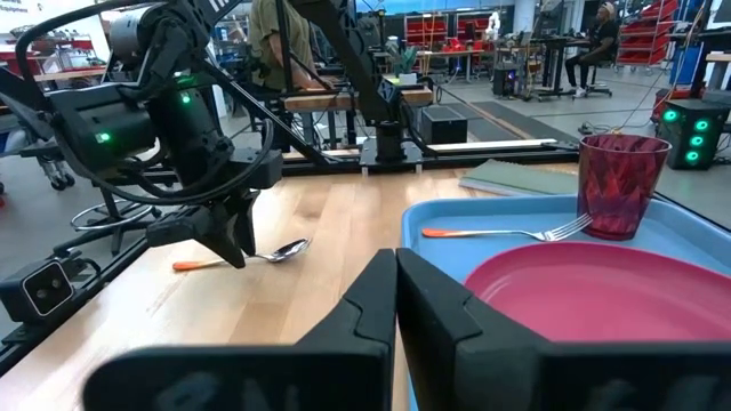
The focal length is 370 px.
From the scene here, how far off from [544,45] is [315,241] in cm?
519.7

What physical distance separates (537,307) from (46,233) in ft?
9.51

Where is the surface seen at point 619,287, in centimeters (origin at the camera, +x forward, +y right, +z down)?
(34.8, 24.3, 7.9)

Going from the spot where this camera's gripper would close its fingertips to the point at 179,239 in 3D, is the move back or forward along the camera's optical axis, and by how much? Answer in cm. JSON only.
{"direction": "forward", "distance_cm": 23.8}

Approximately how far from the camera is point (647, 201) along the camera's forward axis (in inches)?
17.32

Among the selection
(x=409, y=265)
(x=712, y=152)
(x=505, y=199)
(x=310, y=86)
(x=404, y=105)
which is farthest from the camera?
(x=712, y=152)

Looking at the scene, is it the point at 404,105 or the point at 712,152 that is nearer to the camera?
the point at 404,105

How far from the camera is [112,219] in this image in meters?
2.25

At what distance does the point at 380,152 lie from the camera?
74.4 centimetres

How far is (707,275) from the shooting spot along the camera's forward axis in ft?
1.06

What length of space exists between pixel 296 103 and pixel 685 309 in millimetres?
1633

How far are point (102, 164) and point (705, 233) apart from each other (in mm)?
633

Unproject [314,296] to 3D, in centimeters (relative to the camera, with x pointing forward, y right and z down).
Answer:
(38.2, -5.2, 9.5)

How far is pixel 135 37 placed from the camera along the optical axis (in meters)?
0.31

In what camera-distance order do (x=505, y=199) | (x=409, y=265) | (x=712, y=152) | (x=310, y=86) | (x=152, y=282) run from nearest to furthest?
1. (x=409, y=265)
2. (x=152, y=282)
3. (x=505, y=199)
4. (x=310, y=86)
5. (x=712, y=152)

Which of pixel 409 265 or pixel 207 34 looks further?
pixel 207 34

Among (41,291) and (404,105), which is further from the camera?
(404,105)

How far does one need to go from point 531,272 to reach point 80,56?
4.50 m

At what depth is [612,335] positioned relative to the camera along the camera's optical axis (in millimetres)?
305

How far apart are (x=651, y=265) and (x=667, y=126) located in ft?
11.89

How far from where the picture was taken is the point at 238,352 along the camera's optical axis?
0.114ft

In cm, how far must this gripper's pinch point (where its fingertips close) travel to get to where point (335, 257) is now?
34.6

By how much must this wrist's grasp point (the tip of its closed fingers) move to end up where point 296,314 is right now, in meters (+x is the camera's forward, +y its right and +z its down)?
(0.248, -0.077, 0.088)

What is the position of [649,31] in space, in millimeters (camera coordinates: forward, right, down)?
(4318, 3361, -2042)

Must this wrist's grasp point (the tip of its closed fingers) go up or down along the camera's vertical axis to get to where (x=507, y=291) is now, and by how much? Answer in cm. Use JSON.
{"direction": "down", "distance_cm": 6.4}

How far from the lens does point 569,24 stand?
474.4cm

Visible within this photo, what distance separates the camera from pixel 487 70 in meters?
5.14
